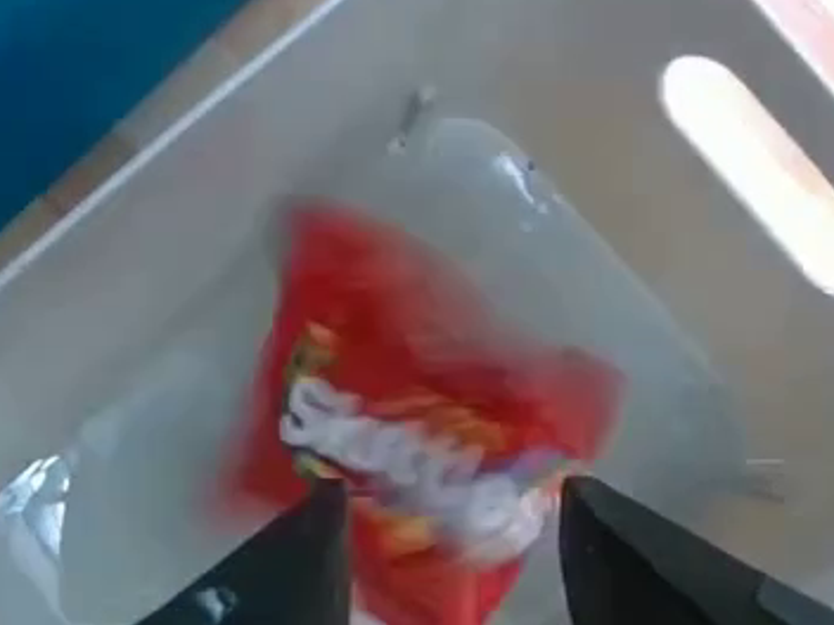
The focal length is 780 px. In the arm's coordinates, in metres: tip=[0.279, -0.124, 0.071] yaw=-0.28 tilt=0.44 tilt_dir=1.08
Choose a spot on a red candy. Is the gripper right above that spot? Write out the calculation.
Red candy: pixel (406, 441)
Going straight down, the gripper lands at: (433, 497)
Error right in the image ≈ -0.006 m
Error up in the image ≈ 0.012 m
Image right, in the arm's axes = (cos(yaw), sin(yaw)) = (cos(-0.28), sin(-0.28)) = (0.961, -0.276)
Image up, in the arm's axes = (-sin(yaw), cos(yaw)) = (0.276, 0.961)
Move = error right × image right + error up × image up = -0.006 × (0.961, -0.276) + 0.012 × (0.276, 0.961) = (-0.002, 0.013) m
Goal = tip + move = (0.279, -0.124) + (-0.002, 0.013) = (0.277, -0.111) m
Distance to move = √((-0.002)² + 0.013²) = 0.013 m
Lined up (within 0.02 m)? 0.013 < 0.02, so yes
